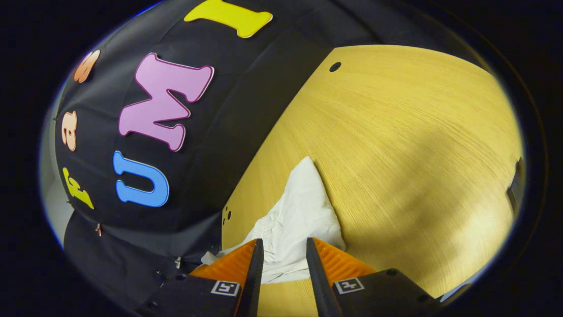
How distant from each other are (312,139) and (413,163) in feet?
0.894

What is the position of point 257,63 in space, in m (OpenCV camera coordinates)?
(-0.085, -0.396, 0.499)

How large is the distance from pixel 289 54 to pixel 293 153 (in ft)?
1.497

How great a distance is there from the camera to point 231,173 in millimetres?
718

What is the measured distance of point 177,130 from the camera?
1.628 ft

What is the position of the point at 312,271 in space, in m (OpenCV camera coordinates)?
(0.023, 0.090, 0.087)

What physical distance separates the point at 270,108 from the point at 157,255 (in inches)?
46.55

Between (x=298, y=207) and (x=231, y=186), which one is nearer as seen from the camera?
(x=298, y=207)

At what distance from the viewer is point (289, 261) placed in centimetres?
22.4

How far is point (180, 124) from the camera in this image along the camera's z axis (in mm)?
491

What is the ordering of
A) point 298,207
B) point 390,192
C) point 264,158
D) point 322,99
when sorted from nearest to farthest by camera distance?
point 390,192
point 298,207
point 322,99
point 264,158

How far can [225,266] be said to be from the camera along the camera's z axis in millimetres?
83

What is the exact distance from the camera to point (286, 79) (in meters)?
0.580

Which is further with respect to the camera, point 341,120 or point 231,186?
point 231,186

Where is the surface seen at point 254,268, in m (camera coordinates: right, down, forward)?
(-0.018, 0.083, 0.084)

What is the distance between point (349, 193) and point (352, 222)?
57 mm

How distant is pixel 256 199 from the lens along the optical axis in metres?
0.538

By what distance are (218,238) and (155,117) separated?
857 millimetres

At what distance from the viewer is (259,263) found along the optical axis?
9.3 cm

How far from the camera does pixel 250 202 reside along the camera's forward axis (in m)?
0.570

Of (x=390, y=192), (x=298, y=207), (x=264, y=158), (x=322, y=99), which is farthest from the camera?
(x=264, y=158)

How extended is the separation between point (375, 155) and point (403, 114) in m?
0.098

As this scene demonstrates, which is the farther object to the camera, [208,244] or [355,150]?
[208,244]
